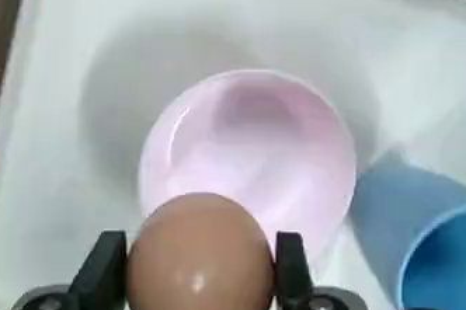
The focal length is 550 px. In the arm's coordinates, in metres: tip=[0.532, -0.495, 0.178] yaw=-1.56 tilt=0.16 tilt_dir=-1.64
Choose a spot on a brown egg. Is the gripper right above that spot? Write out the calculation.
Brown egg: pixel (200, 278)
Going straight down, the gripper lands at: (203, 266)
Error right in the image: about -0.003 m
Error up in the image: about 0.009 m (as if seen from straight overhead; perspective puts the point's pixel below the landing spot)
Image right, in the arm's axes = (cos(yaw), sin(yaw)) = (cos(-1.56), sin(-1.56)) = (0.011, -1.000)
Image up, in the arm's axes = (-sin(yaw), cos(yaw)) = (1.000, 0.011)
Move = error right * image right + error up * image up = -0.003 * (0.011, -1.000) + 0.009 * (1.000, 0.011) = (0.009, 0.003) m
Goal = tip + move = (0.532, -0.495) + (0.009, 0.003) = (0.541, -0.492) m
Distance to move = sqrt(0.009^2 + 0.003^2) = 0.009 m
Lined up (within 0.02 m)? 0.009 < 0.02, so yes
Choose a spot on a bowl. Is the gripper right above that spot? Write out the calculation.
Bowl: pixel (250, 146)
Going straight down, the gripper lands at: (203, 266)
Error right in the image: about 0.043 m
Error up in the image: about -0.006 m (as if seen from straight overhead; perspective puts the point's pixel above the landing spot)
Image right, in the arm's axes = (cos(yaw), sin(yaw)) = (cos(-1.56), sin(-1.56)) = (0.011, -1.000)
Image up, in the arm's axes = (-sin(yaw), cos(yaw)) = (1.000, 0.011)
Move = error right * image right + error up * image up = 0.043 * (0.011, -1.000) + (-0.006) * (1.000, 0.011) = (-0.006, -0.043) m
Goal = tip + move = (0.532, -0.495) + (-0.006, -0.043) = (0.526, -0.538) m
Distance to move = sqrt((-0.006)^2 + (-0.043)^2) = 0.043 m
Lined up (within 0.02 m)? 0.043 >= 0.02, so no
